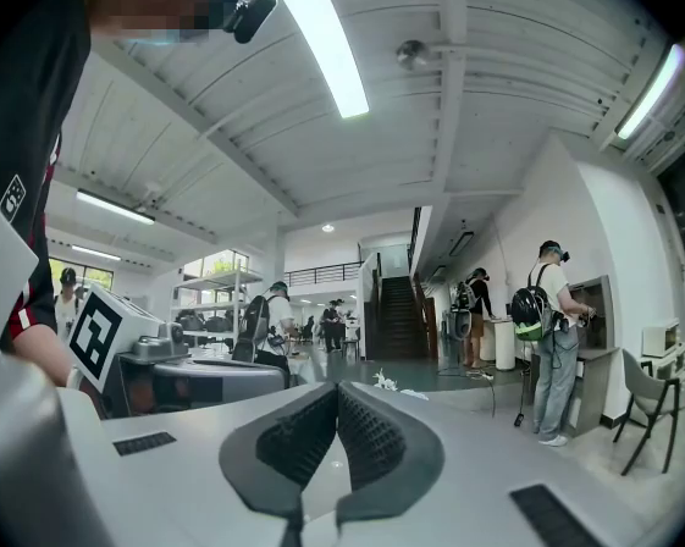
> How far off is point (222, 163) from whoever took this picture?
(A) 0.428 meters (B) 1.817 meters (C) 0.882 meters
B
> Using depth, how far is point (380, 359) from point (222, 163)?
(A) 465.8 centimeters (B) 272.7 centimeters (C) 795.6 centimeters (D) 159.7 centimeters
A
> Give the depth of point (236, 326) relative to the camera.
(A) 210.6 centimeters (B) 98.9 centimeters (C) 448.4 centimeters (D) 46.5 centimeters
A
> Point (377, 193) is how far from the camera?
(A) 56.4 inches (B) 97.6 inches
B
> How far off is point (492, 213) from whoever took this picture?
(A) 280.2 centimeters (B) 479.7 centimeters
A
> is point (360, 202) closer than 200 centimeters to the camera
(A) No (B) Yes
A
